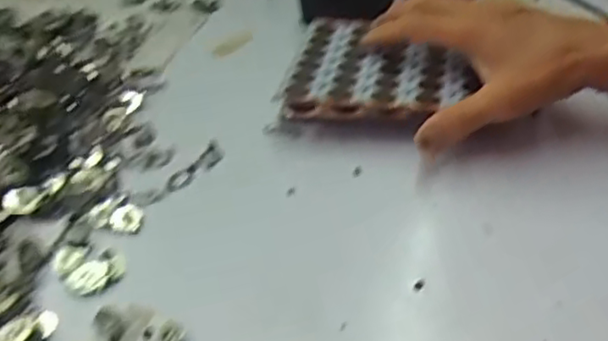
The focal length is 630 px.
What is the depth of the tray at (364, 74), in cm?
46.0
